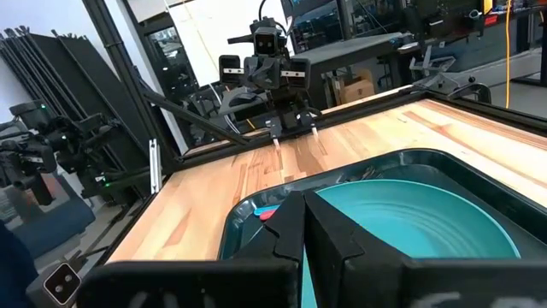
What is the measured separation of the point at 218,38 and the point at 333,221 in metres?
3.472

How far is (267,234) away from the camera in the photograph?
0.226 feet

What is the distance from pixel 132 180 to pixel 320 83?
0.767m

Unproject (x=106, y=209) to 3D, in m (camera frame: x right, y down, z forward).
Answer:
(-1.893, 0.601, 3.017)

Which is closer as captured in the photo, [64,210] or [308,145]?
[308,145]

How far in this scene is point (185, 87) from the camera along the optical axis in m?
3.615

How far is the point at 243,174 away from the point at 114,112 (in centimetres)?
264.5

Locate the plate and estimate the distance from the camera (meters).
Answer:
(428,223), 0.309 meters

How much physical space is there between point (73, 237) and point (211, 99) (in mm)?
2191

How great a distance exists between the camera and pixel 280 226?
74mm

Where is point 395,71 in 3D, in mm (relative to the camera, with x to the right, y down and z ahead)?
(1301, -926, 3089)

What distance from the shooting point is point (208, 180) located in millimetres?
662

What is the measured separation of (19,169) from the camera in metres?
0.588

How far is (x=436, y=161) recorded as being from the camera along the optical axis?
16.77 inches

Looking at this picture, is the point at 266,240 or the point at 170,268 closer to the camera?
the point at 170,268

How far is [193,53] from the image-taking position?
3235mm

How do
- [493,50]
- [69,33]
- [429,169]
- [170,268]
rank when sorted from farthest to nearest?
1. [493,50]
2. [69,33]
3. [429,169]
4. [170,268]

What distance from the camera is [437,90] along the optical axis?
72.2 cm
